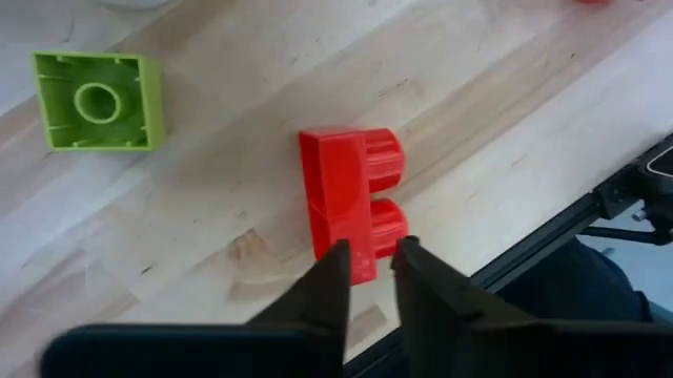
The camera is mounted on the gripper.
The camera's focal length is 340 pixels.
In camera coordinates, the green block located at <99, 102> has a depth of 11.9 centimeters.
In the left-right direction, the red block located at <339, 200> is displaced from the claw by 1.0 centimeters left.
To point right at the green block located at <99, 102>, I need to shift 9.5 centimeters left and 4.5 centimeters up.
Moving straight along its axis, the tool tip reaches the level of the red block located at <339, 200> after 2.3 centimeters.
